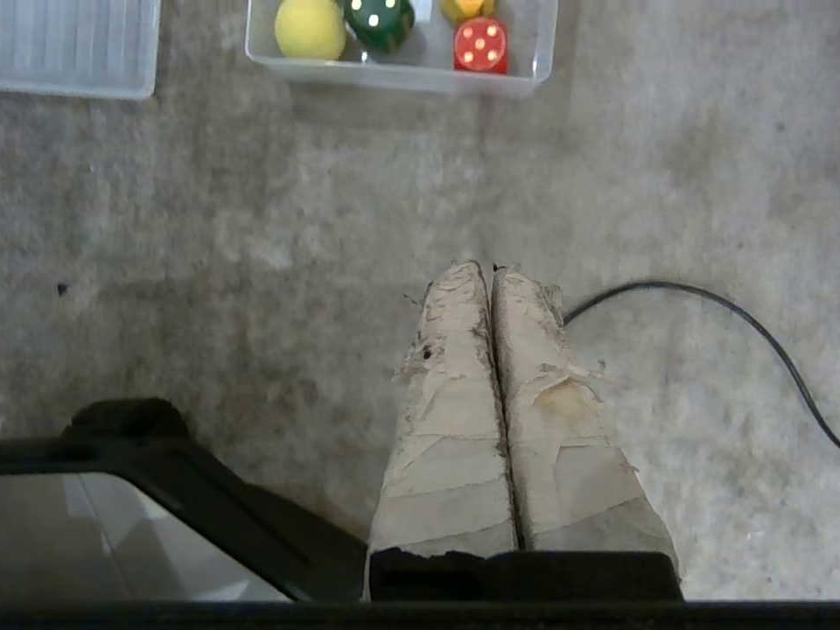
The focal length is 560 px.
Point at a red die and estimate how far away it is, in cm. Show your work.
Location: (481, 55)
Edges: (454, 42), (508, 46)
Size in the image = sqrt((508 - 454)**2 + (46 - 42)**2) = 54 px
True size ~ 4.7 cm
Depth = focal length * true size / size in the image = 560 * 4.7 / 54 = 48.7 cm
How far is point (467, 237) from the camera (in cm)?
55.2
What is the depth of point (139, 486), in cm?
32.5
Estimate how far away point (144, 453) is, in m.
0.351
